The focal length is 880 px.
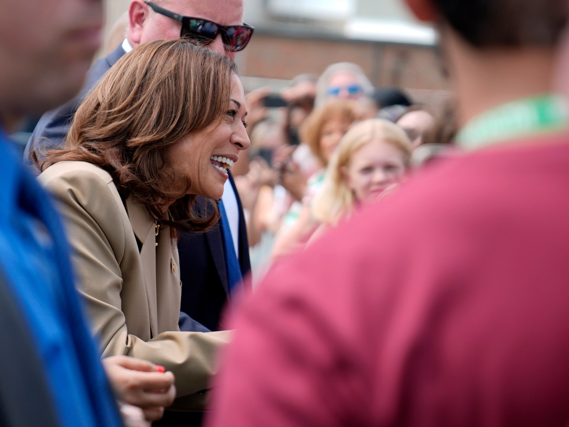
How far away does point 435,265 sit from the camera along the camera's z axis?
0.98 meters

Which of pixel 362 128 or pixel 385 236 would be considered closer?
pixel 385 236

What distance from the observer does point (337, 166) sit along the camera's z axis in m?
4.74

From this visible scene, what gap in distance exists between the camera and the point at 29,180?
1.42 metres

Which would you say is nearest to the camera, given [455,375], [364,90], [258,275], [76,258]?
[455,375]

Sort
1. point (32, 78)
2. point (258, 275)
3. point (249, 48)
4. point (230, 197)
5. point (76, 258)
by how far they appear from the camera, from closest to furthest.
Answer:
point (32, 78) → point (76, 258) → point (230, 197) → point (258, 275) → point (249, 48)

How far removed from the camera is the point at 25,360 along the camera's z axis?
109cm

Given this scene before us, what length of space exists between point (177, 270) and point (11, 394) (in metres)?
1.90

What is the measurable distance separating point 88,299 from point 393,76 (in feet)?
79.6

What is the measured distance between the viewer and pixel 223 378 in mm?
1069

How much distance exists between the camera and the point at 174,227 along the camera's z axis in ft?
9.55

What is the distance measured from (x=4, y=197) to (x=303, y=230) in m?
3.55

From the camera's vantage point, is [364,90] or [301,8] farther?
[301,8]

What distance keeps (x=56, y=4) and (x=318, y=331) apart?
2.01 feet

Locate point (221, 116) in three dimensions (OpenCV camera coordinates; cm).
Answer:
(-22, -34, 305)

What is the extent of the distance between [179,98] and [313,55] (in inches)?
930

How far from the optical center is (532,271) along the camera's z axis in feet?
3.27

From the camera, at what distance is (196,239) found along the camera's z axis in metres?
3.26

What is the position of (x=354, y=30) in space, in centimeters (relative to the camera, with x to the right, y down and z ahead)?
(214, -561, 2683)

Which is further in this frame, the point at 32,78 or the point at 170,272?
the point at 170,272

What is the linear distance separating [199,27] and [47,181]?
160cm

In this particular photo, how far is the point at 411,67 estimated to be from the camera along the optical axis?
25.9 metres

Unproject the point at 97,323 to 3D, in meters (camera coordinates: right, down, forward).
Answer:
(-0.53, 0.31, 2.48)
